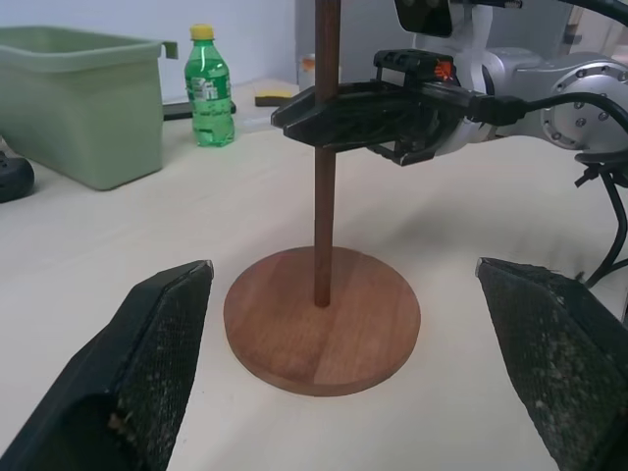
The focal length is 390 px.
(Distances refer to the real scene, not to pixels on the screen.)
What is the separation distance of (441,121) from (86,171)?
38.6 centimetres

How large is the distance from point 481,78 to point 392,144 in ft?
0.243

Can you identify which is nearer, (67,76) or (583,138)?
(583,138)

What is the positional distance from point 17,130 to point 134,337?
1.822 feet

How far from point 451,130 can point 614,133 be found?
0.106 meters

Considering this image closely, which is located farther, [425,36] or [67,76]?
[67,76]

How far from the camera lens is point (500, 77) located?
25.4 cm

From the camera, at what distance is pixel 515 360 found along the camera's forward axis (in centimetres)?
8.4

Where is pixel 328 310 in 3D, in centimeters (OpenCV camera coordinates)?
(1.0, 5.0, 26.9)

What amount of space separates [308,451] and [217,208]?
0.279m

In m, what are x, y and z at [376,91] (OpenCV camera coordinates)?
(0.034, -0.080, 0.211)

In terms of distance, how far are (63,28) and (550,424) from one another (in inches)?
26.19

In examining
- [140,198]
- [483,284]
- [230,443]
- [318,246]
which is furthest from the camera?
[140,198]

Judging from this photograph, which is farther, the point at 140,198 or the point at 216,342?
the point at 140,198

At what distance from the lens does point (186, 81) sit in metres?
0.537

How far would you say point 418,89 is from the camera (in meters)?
0.215

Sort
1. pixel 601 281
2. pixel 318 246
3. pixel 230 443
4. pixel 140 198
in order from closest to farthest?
pixel 230 443
pixel 318 246
pixel 601 281
pixel 140 198

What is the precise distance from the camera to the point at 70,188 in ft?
1.483

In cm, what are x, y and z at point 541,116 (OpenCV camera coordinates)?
(15.2, -8.2, 25.8)

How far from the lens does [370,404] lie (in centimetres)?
22.1

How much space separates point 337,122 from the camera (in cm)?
19.5

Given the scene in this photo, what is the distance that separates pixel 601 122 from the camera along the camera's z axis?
246mm

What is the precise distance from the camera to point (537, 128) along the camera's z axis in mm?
265
